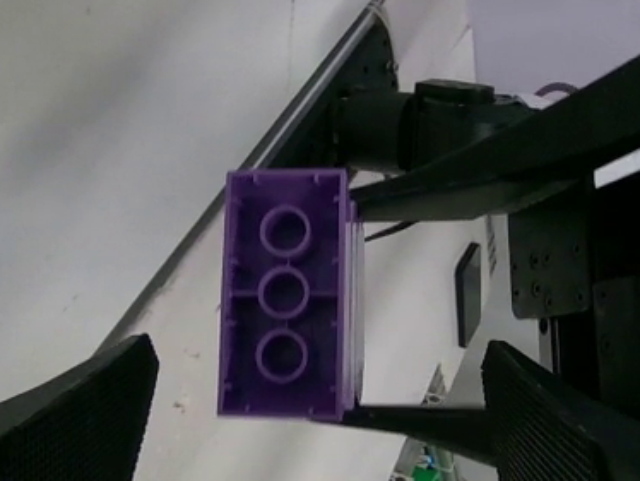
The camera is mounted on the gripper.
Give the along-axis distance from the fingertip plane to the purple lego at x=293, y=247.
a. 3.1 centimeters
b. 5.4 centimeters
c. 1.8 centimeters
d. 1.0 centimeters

a

